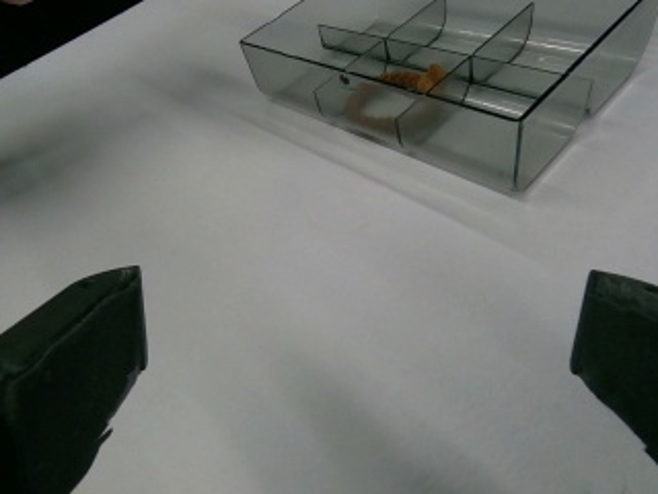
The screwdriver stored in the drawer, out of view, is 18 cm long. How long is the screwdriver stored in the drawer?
The screwdriver is 18 cm long.
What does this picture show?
A clear divided tray with an orange-brown item inside sits on a white surface, with two dark gripper fingers in the foreground.
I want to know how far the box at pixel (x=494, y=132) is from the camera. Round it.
17 cm
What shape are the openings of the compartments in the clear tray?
Roughly rectangular
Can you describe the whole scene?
Two dark gripper fingers reach in from the left and right sides above a white surface. Beyond them, near the top of the view, is a transparent tray split into compartments, with an orange-brown object inside. Soft shadows fall across the otherwise empty surface.
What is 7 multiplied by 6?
Forty-two
